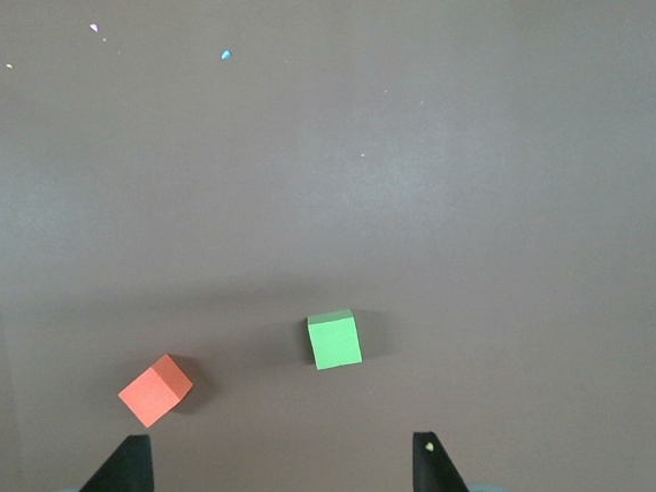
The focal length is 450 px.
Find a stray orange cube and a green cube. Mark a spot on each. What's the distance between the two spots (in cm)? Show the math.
Stray orange cube: at (155, 390), depth ≈ 57.5 cm
Green cube: at (334, 340), depth ≈ 56.3 cm
Offset in the image plane ≈ 24.1 cm
Depth offset = 57.5 - 56.3 = 1.2 cm
Total distance = √(offset in the image plane² + depth offset²) = √(24.1² + 1.2²) = 24.1 cm
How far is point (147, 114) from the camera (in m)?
0.59
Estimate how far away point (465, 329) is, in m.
0.62
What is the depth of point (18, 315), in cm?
62.7
